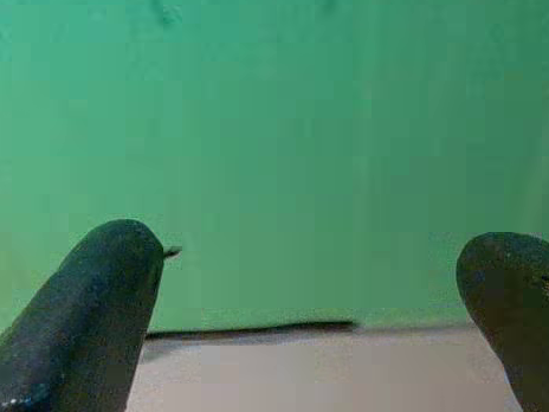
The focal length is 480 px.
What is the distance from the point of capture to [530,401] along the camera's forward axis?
0.264 ft

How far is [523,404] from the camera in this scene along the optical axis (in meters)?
0.083

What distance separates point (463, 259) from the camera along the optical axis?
0.099 m

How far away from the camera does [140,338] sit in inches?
3.44

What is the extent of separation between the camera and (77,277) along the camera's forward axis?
0.236ft

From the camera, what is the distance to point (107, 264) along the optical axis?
0.252 feet

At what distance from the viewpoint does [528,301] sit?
0.256ft

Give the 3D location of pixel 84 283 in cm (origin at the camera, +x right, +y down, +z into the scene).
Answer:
(-2.8, 1.1, 7.1)

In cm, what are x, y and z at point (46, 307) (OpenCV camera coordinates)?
(-3.1, 1.4, 6.6)

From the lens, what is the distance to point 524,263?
0.080m

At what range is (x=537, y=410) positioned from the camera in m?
0.079

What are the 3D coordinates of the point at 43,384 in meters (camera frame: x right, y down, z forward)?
(-0.028, 0.021, 0.057)
